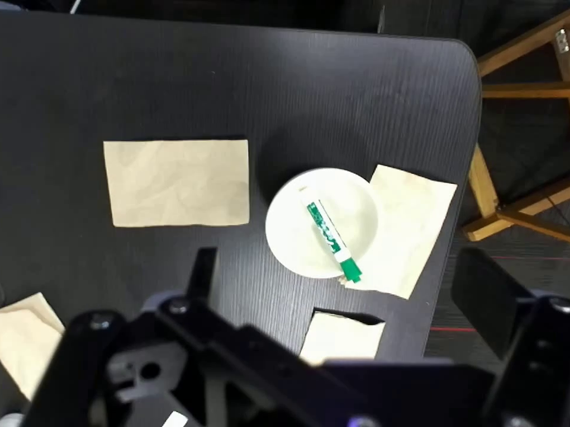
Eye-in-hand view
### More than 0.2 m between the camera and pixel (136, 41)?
yes

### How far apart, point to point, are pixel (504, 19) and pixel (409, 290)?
That's roughly 1.15 m.

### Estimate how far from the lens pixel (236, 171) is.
It's about 0.51 m away.

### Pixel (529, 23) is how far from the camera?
Estimated at 1.38 m.

